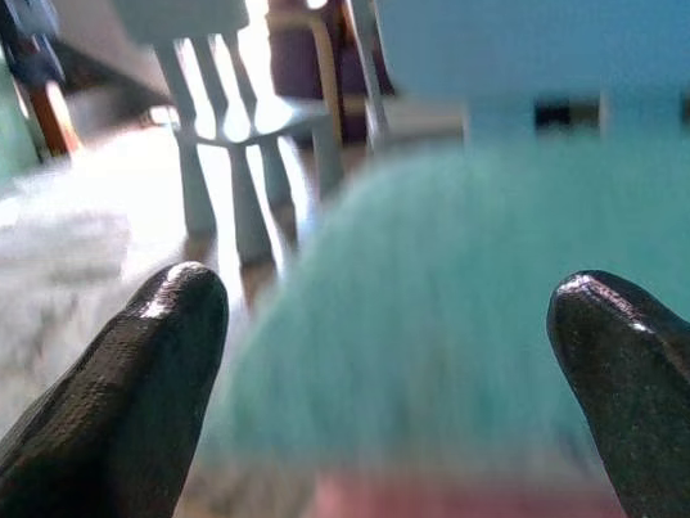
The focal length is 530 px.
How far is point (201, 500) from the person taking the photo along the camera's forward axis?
66.7 cm

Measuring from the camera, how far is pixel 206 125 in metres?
1.230

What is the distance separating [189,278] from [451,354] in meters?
0.098

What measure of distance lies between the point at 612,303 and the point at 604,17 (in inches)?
12.27

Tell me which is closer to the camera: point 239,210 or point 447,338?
point 447,338

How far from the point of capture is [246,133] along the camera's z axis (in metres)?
1.121

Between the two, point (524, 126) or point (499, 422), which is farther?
point (524, 126)

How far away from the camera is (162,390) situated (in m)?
0.072

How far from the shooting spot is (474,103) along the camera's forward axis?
1.192 feet

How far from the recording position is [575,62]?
0.337 meters

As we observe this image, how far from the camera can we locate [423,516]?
19.1 centimetres

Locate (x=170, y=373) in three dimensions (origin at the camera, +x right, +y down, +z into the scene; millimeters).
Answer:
(-25, 16, 75)

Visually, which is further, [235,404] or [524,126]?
[524,126]

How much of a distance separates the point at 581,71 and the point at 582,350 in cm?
30.4

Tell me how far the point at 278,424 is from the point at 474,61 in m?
0.281

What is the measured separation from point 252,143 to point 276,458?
1.023 m

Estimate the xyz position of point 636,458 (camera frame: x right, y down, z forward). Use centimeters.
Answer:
(4.3, 3.0, 7.6)

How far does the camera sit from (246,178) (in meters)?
1.143

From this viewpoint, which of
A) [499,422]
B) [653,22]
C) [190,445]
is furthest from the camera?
[653,22]

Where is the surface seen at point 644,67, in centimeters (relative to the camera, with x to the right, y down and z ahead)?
(19.3, -12.4, 33.1)

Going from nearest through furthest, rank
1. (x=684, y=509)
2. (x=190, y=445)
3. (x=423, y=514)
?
(x=684, y=509) < (x=190, y=445) < (x=423, y=514)

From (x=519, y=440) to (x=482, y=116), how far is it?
0.261 m

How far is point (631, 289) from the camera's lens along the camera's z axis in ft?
0.285
